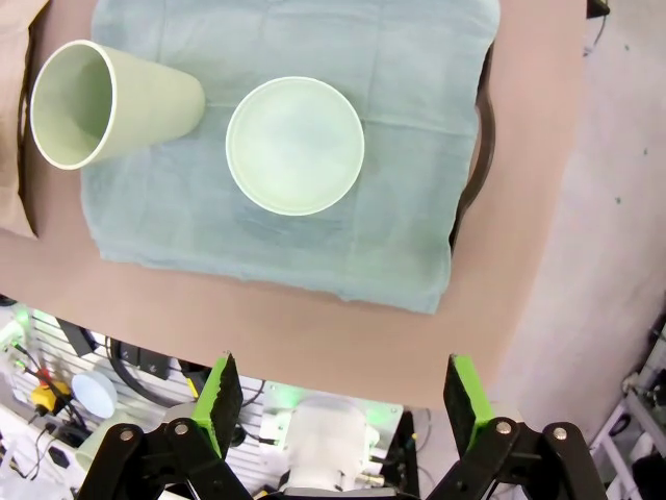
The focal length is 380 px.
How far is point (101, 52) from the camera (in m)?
0.177
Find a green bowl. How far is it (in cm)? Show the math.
Pixel: (295, 145)
Endpoints: (233, 176), (357, 114)
Apparent span = √((357 − 233)² + (176 − 114)²) = 139 px
Physical span ≈ 11.7 cm
Depth = focal length × physical span ÷ apparent span = 380 × 11.7 ÷ 139 = 32.0 cm
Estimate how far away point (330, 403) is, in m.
0.612
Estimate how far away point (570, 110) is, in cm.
30.8
